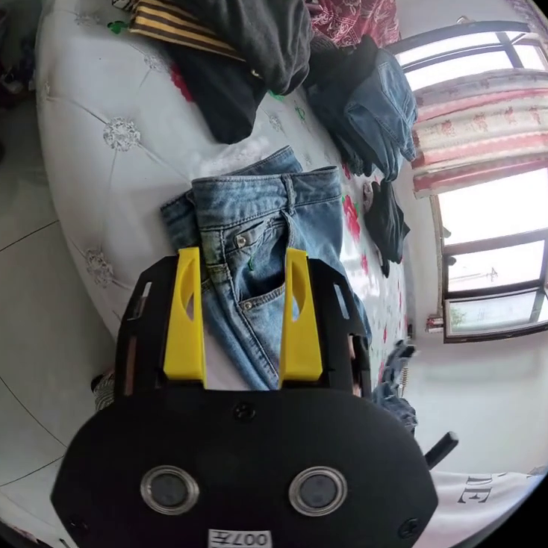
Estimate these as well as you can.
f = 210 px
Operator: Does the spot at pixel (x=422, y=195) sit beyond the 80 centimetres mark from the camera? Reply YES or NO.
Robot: YES
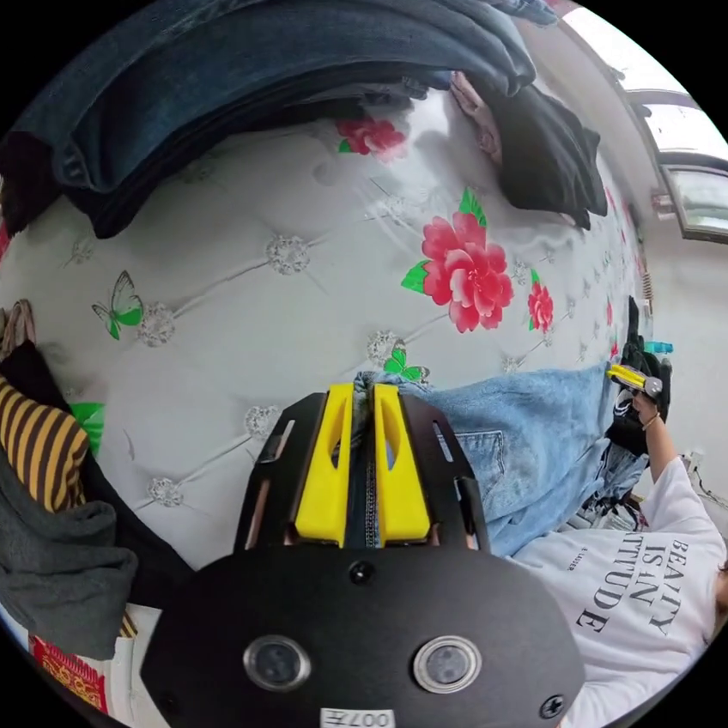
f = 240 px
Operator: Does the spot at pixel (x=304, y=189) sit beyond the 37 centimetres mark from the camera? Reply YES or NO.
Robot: NO
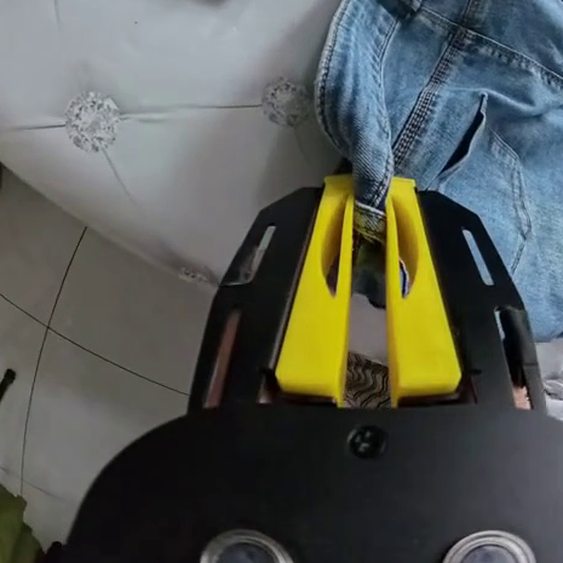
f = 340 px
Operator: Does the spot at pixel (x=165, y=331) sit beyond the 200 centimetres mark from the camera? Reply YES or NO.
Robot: NO
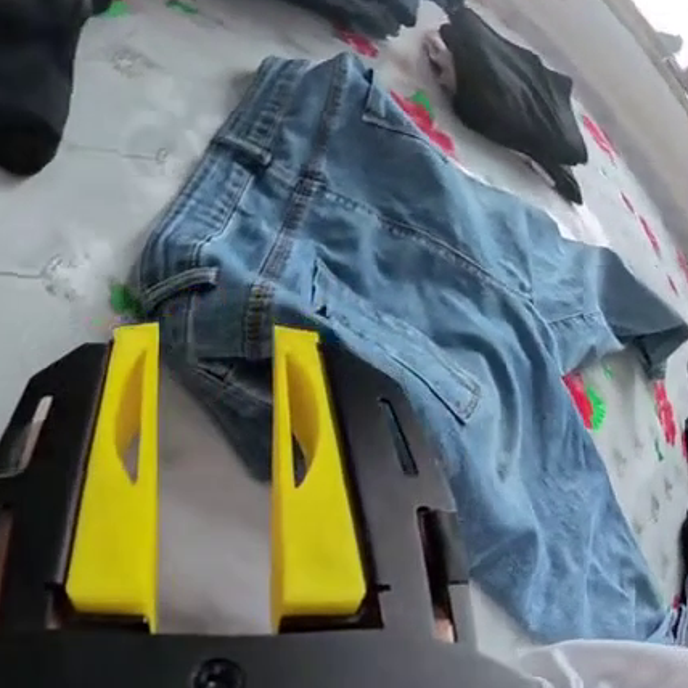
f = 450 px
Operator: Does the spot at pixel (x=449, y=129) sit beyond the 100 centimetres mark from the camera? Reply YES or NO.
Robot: NO
